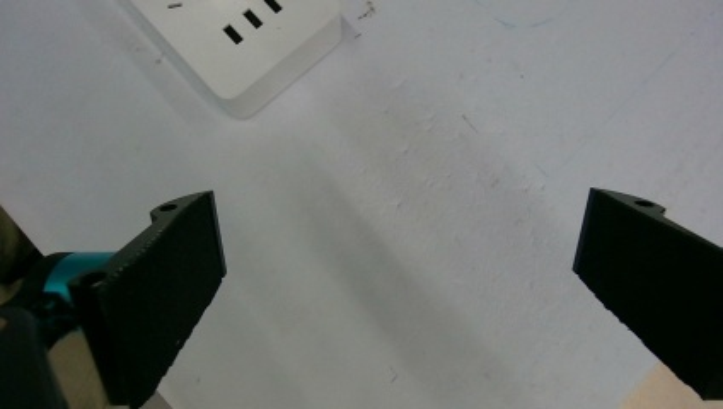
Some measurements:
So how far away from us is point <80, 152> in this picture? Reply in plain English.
Its depth is about 21.5 cm.

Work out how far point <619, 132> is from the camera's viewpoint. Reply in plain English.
Roughly 23.4 cm.

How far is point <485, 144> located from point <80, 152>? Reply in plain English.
I'd say 24.1 cm.

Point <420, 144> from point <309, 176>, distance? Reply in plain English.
Roughly 7.0 cm in a straight line.

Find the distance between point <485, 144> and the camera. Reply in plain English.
22.9 cm, roughly.

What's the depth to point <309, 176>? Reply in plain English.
Roughly 22.0 cm.

